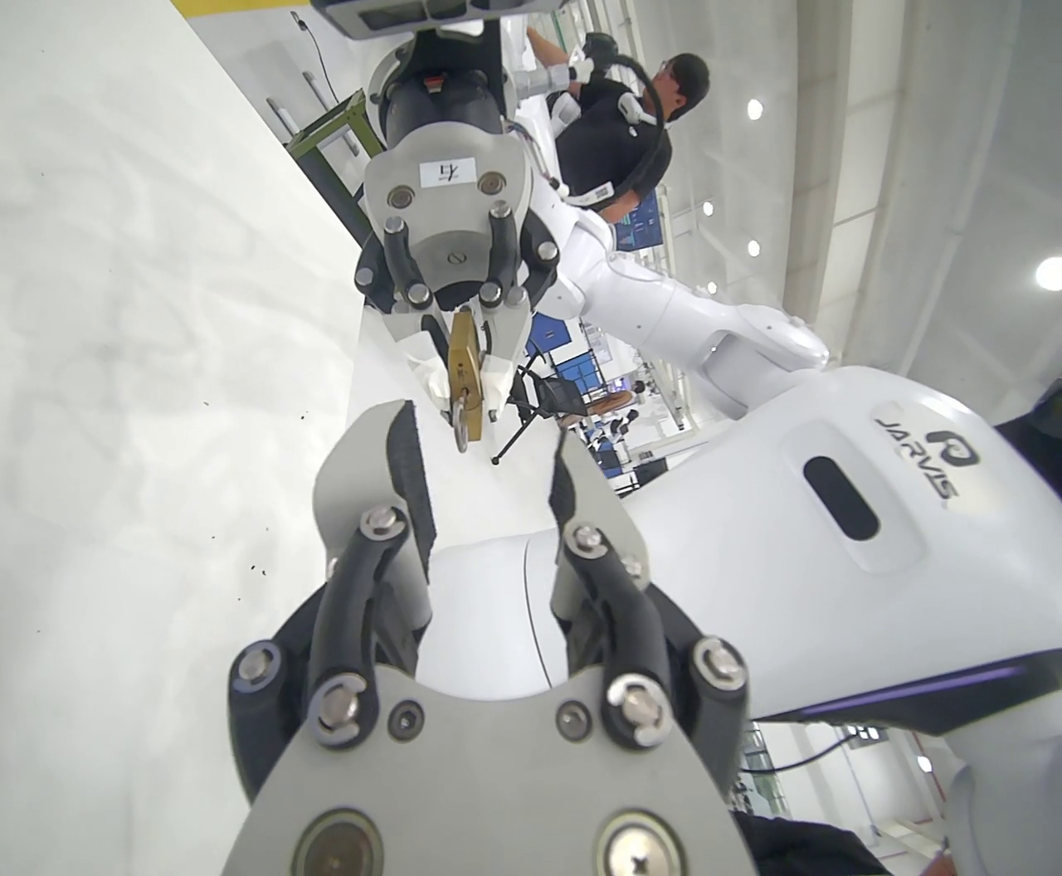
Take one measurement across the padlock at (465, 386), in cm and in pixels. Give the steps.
Real size ≈ 5.3 cm
Opposite edges: (462, 312), (468, 443)
Apparent size = √((468 - 462)² + (443 - 312)²) = 131 px
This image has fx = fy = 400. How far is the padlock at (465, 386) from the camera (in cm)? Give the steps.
Distance = focal length · real size / apparent size = 400 · 5.3 / 131 = 16.2 cm
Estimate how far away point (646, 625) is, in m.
0.067
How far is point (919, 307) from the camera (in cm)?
358.8
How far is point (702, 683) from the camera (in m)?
0.065
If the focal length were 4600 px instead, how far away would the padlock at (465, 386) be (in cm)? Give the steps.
Distance = focal length · real size / apparent size = 4600 · 5.3 / 131 = 186.1 cm
